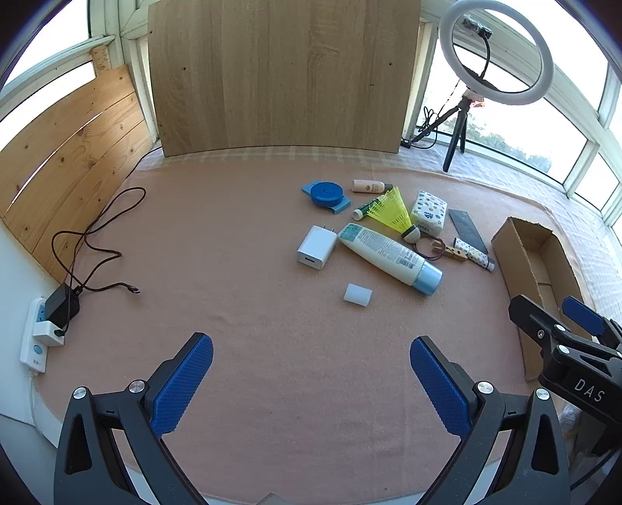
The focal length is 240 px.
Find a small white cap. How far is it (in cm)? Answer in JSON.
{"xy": [359, 295], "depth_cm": 26.5}
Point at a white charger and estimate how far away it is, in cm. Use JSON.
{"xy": [316, 248], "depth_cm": 28.6}
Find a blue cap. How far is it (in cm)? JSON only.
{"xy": [428, 279], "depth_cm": 26.2}
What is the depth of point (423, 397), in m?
0.210
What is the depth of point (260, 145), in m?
0.464
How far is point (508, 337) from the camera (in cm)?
24.4
